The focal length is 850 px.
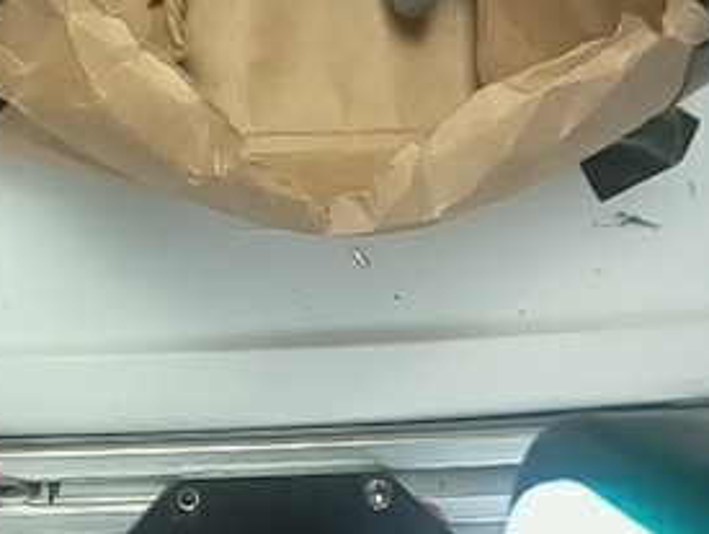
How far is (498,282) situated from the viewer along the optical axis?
0.985 feet

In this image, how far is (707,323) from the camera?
12.28 inches

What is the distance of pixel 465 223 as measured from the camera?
29.8cm

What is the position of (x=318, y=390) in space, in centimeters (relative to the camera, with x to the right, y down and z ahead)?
(-1.1, 4.1, 28.8)

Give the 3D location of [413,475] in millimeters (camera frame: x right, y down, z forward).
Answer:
(19, 69, 294)

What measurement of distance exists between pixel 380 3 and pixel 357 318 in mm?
109

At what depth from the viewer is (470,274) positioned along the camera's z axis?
29.9 cm

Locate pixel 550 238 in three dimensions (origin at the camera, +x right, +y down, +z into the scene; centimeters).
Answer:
(6.6, -1.0, 30.4)

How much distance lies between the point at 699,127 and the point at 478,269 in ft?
0.303

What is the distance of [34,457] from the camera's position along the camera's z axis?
0.885ft

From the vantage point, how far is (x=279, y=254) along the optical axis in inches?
11.33

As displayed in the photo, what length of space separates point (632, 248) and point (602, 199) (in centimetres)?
1.9

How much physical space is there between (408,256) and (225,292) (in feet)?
0.205

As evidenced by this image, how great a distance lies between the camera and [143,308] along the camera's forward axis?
279mm

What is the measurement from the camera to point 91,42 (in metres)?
0.158

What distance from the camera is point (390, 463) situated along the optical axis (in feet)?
0.960
